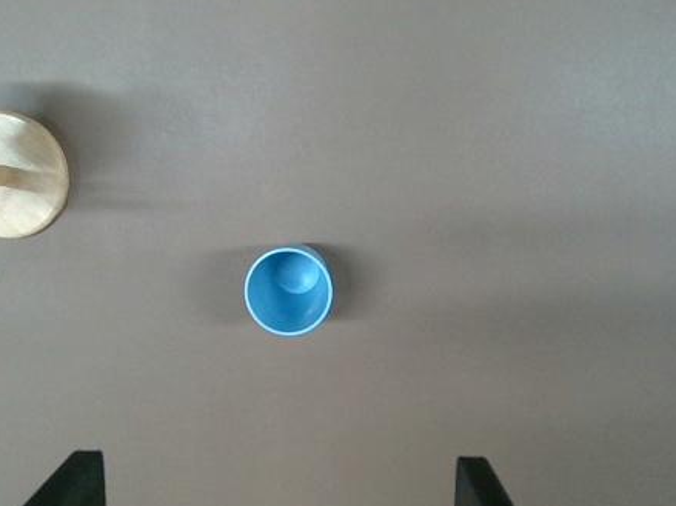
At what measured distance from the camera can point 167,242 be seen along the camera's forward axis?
2.063ft

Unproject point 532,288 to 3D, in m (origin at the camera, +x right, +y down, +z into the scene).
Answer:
(0.204, 0.038, 0.635)

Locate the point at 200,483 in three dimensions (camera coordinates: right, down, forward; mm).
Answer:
(-158, 266, 675)

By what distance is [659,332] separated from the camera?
643 mm

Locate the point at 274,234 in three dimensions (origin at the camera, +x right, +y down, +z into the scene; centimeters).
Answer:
(-6.7, -1.9, 62.7)

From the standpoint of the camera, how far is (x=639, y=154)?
0.612m

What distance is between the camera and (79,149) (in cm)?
61.3

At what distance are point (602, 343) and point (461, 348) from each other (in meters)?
0.151

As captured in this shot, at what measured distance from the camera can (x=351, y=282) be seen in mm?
635

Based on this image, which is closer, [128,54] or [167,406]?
[128,54]

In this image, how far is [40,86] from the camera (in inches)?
23.70

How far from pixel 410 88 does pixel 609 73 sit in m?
0.196

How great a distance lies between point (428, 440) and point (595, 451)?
7.30 inches

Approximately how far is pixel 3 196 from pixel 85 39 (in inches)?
7.18

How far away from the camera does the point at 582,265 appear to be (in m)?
0.631

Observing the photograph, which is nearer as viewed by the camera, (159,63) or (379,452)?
(159,63)

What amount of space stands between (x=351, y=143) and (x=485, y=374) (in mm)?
287

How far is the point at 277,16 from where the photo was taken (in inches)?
23.24

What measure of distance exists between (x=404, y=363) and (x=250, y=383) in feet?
0.560

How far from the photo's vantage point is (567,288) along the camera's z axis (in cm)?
63.5

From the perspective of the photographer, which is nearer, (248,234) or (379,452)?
(248,234)
